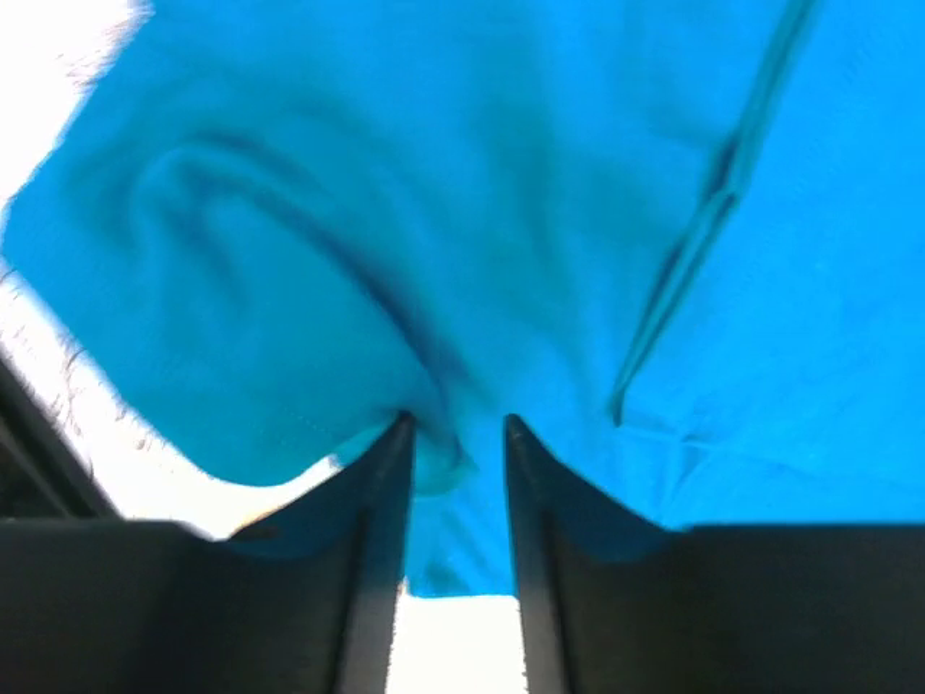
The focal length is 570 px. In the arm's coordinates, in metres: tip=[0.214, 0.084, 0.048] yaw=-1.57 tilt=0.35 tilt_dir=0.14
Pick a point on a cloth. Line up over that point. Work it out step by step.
Cloth: pixel (622, 223)
Where the gripper would land: (464, 359)
Error right in the picture ≈ 0.043 m
Error up in the picture ≈ 0.045 m
Picture right, in the arm's axes = (cos(yaw), sin(yaw)) = (cos(-1.57), sin(-1.57)) = (0.001, -1.000)
Picture up, in the arm's axes = (-sin(yaw), cos(yaw)) = (1.000, 0.001)
Move = error right * picture right + error up * picture up = 0.043 * (0.001, -1.000) + 0.045 * (1.000, 0.001) = (0.045, -0.043) m
Goal = tip + move = (0.214, 0.084) + (0.045, -0.043) = (0.259, 0.041) m
Length of the move = sqrt(0.045^2 + (-0.043)^2) = 0.062 m
Lined up before the move (within 0.02 m)? 0.062 >= 0.02, so no
